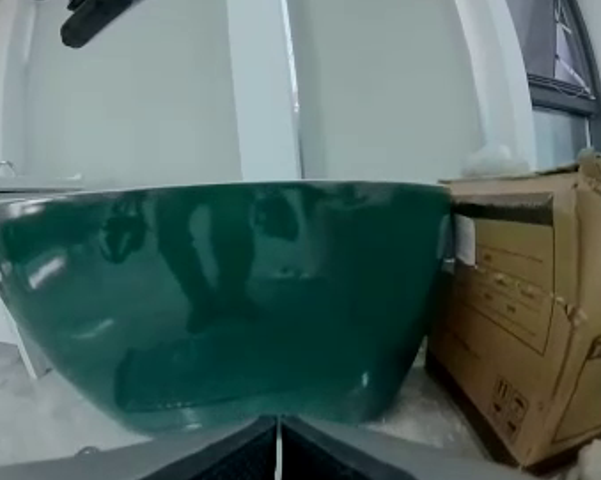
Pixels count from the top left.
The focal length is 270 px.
Operator: Point [250, 305] from the dark green tub at [220, 293], distance? I need it in cm. Answer in JSON.
Robot: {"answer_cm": 5.0}
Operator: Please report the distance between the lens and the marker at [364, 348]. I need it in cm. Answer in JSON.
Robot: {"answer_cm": null}
